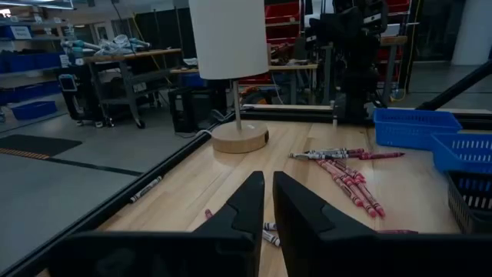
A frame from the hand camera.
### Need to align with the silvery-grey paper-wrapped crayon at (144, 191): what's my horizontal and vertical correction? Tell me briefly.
Adjust 19 cm left and 18 cm down.

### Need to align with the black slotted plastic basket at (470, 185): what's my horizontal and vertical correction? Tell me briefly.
Adjust 29 cm right and 11 cm down.

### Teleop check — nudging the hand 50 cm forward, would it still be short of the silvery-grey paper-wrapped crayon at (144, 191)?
No

